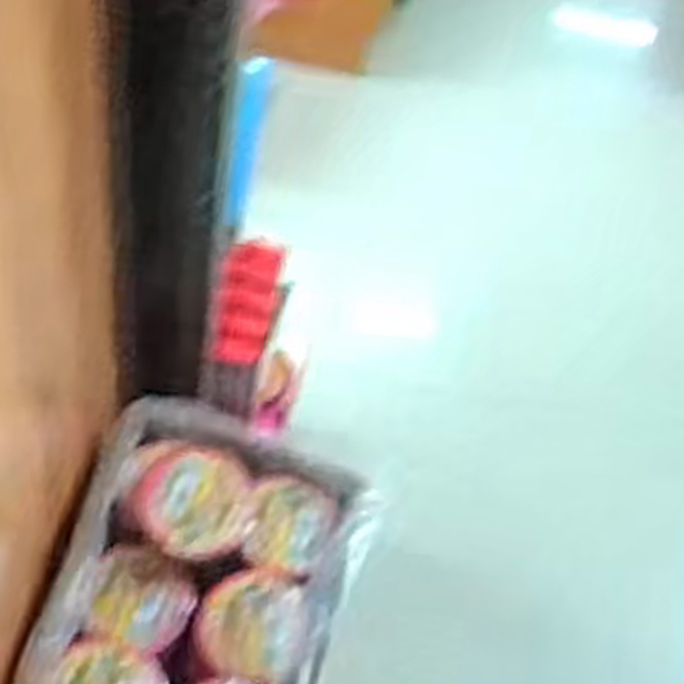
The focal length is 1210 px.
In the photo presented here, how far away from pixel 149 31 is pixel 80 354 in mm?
236

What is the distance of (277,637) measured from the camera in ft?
3.110

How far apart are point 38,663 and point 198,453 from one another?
8.97 inches

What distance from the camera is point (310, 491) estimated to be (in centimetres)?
101.6

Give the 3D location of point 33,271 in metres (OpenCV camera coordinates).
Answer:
(-0.181, -0.041, 0.701)

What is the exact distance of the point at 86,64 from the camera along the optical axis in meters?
0.699

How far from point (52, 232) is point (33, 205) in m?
0.054

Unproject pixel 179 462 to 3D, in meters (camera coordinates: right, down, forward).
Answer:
(-0.135, 0.100, 0.991)

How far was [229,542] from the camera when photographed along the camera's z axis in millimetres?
980

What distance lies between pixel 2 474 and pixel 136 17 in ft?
0.973

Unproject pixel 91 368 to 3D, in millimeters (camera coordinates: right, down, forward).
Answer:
(-196, 21, 934)

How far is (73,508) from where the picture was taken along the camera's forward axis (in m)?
0.947

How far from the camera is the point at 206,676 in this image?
93.3 centimetres

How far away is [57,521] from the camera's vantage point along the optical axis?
92.6cm

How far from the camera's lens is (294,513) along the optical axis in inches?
40.37

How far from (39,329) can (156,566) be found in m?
0.335

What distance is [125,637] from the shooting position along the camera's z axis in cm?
91.3
